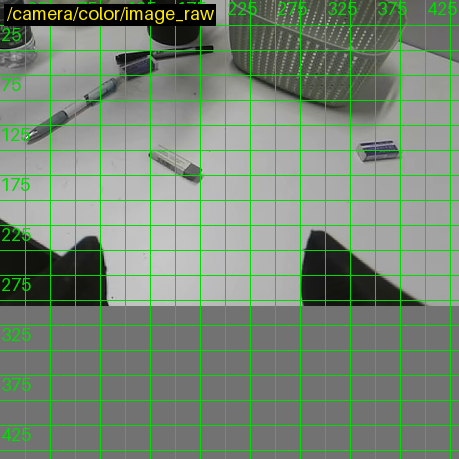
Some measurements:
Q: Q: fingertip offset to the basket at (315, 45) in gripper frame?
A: 128 mm to the right, 25 mm up, 365 mm forward.
